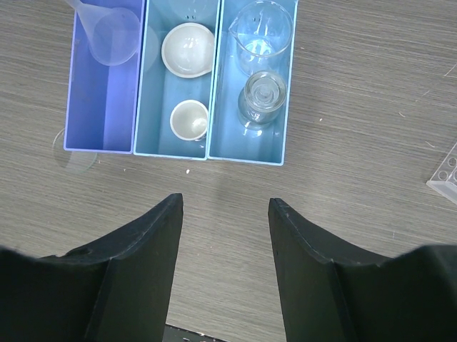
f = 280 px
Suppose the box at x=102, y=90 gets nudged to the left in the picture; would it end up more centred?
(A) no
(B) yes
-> A
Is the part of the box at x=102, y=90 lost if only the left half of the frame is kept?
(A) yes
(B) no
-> B
